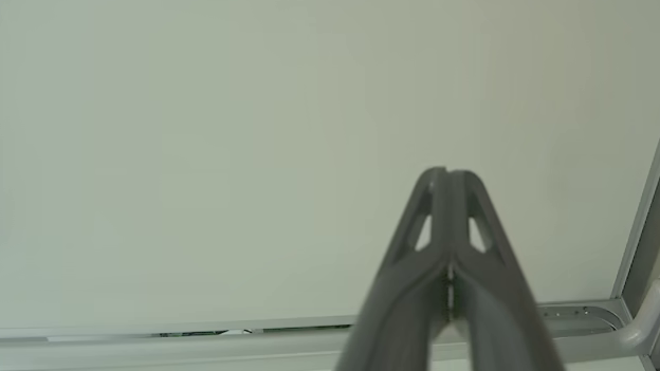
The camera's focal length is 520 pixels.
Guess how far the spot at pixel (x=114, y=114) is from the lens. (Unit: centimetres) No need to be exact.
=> about 72 centimetres
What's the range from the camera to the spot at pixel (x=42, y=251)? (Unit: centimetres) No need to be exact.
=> about 87 centimetres
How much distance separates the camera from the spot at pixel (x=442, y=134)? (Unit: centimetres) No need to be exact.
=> about 72 centimetres
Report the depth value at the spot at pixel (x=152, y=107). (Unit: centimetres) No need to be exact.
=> about 71 centimetres
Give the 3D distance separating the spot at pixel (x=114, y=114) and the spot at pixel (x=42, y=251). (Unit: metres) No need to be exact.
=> about 0.28 metres
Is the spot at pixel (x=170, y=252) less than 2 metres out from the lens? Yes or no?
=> yes
